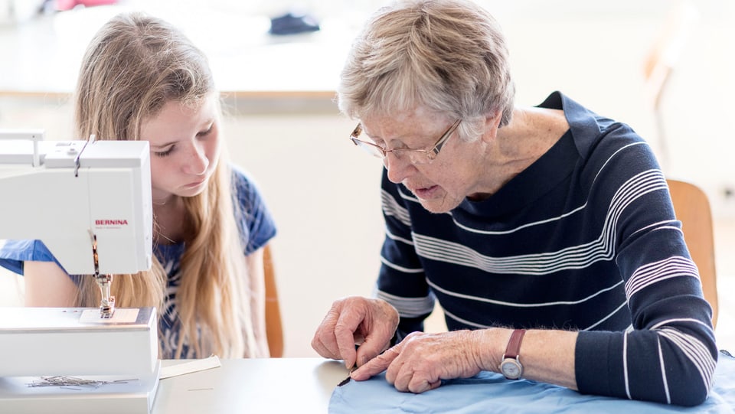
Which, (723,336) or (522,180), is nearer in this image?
(522,180)

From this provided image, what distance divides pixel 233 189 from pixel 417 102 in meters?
0.76

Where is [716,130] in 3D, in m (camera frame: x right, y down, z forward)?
(1.77, -0.39, 4.27)

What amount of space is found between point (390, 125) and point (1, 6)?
3032 millimetres

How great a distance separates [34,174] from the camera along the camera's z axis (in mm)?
1204

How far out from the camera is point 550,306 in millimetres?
1664

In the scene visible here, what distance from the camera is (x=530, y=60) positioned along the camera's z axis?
395 cm

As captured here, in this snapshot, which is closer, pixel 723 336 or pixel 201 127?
pixel 201 127

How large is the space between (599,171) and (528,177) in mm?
134

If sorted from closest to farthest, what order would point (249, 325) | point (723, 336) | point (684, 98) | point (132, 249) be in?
point (132, 249) < point (249, 325) < point (723, 336) < point (684, 98)

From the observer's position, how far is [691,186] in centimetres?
170

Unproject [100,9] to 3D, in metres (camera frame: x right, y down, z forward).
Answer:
(-1.20, -0.89, 3.79)

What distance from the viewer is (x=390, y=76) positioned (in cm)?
136

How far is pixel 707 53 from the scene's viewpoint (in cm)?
420

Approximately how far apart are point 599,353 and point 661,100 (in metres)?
2.89

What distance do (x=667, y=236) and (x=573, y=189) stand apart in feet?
0.87

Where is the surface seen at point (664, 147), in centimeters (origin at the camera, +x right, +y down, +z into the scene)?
(140, -28, 397)

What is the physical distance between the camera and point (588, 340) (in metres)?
1.25

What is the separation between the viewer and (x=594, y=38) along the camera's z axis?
4.02 metres

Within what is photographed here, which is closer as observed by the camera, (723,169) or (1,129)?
(1,129)

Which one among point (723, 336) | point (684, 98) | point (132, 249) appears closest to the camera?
point (132, 249)

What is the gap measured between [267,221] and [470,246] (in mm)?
616

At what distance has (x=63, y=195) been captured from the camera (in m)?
1.21
